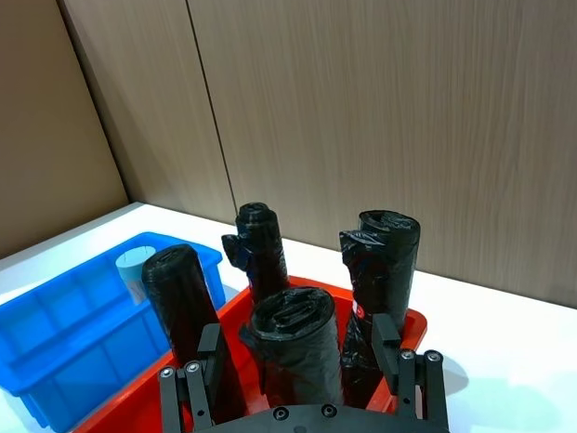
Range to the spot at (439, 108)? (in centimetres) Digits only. 37.9
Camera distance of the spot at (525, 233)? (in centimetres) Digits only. 38.0
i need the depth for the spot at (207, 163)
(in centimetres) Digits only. 66.9
